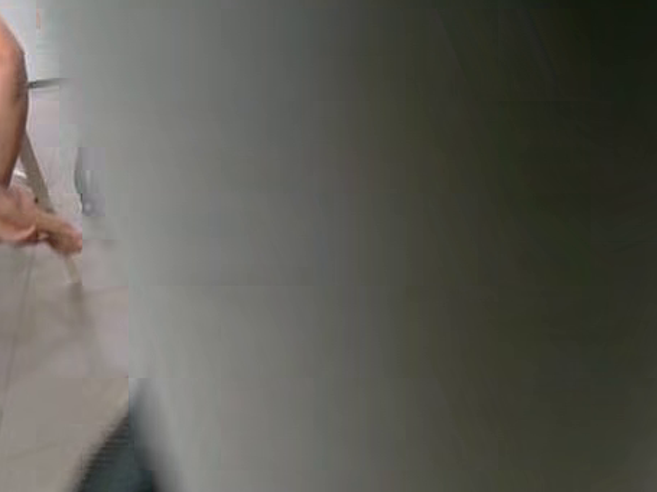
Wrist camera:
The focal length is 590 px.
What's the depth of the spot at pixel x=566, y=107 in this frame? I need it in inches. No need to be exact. That's 2 in.
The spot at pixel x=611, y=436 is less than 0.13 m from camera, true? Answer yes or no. Yes.
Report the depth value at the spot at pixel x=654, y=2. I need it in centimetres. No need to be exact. 4 cm, roughly.
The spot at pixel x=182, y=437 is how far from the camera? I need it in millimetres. Depth: 61 mm.
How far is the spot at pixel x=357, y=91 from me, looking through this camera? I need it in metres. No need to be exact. It's 0.05 m away.
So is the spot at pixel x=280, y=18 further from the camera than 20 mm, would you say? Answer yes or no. Yes.
